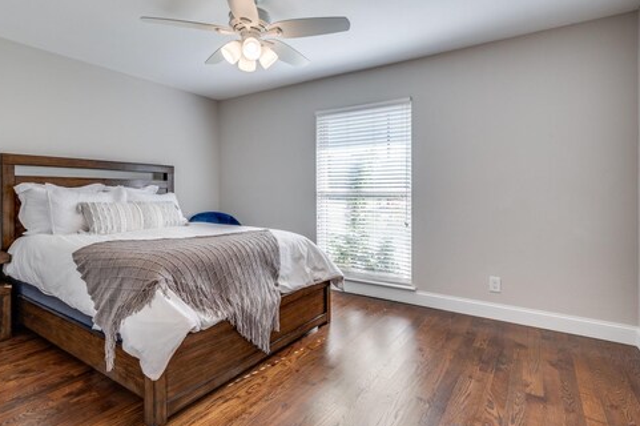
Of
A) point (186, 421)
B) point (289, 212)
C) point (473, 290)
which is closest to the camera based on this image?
point (186, 421)

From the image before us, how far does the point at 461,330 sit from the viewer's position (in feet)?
9.84

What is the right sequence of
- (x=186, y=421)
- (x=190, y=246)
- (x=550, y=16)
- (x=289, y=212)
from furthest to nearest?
(x=289, y=212), (x=550, y=16), (x=190, y=246), (x=186, y=421)

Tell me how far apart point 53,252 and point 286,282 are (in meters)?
1.61

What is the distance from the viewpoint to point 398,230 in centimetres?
372

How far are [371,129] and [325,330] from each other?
83.3 inches

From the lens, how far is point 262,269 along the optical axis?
7.85ft

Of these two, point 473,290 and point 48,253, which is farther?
point 473,290

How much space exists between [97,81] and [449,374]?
417cm

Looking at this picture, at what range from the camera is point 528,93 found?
9.94 feet

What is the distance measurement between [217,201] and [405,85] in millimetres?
3006

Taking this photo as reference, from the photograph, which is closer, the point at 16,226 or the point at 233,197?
the point at 16,226

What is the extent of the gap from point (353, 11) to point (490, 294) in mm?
2662

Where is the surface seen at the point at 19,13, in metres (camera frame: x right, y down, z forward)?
(-2.27, -1.50, 2.47)

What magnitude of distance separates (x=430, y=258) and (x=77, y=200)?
10.8ft

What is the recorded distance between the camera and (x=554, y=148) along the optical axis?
296 cm

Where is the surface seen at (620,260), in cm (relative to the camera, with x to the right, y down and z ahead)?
(225, 35, 280)

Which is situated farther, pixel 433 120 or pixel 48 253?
pixel 433 120

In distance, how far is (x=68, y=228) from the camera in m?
2.87

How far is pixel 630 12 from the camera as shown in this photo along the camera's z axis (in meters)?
2.67

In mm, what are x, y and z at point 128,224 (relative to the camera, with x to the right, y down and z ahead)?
(-1699, 95, 3042)

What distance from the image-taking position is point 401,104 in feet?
11.8

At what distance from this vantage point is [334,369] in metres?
2.33
